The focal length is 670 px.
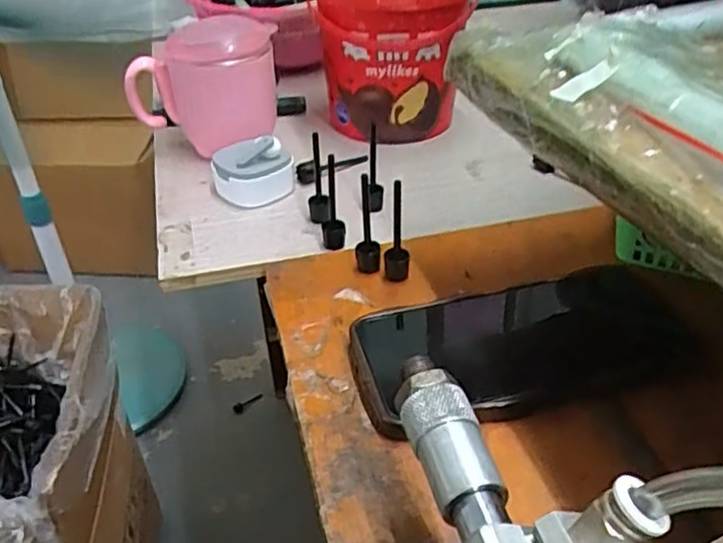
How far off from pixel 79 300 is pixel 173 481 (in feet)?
1.537

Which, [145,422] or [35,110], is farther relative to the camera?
[35,110]

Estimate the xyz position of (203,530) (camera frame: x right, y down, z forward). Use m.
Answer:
(-0.251, 0.411, 1.057)

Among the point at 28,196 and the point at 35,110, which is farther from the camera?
the point at 35,110

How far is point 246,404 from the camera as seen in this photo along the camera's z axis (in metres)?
1.236

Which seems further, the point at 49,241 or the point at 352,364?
the point at 49,241

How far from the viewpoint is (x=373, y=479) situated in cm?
28.5

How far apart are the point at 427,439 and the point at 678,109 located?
0.458 feet

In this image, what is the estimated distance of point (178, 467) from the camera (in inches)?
45.76

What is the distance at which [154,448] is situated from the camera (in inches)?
46.59

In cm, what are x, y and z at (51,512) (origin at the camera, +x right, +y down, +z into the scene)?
(-28.2, 21.9, 60.5)

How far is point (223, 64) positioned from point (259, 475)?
32.11 inches

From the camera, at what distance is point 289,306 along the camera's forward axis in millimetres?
375

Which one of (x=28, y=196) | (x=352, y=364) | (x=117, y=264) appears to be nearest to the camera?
(x=352, y=364)

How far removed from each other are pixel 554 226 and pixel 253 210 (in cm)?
20.4

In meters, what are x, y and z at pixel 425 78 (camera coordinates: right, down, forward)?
(0.050, -0.150, 0.516)

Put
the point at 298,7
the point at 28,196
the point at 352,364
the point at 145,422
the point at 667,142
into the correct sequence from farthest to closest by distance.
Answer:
the point at 145,422 → the point at 28,196 → the point at 298,7 → the point at 352,364 → the point at 667,142

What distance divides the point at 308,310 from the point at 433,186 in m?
0.174

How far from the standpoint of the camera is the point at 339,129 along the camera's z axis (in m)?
0.565

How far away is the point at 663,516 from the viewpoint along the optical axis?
149 mm

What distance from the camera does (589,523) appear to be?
0.156 meters

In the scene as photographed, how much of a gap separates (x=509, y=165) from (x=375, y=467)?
29.8 centimetres

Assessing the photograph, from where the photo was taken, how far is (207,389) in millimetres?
1285
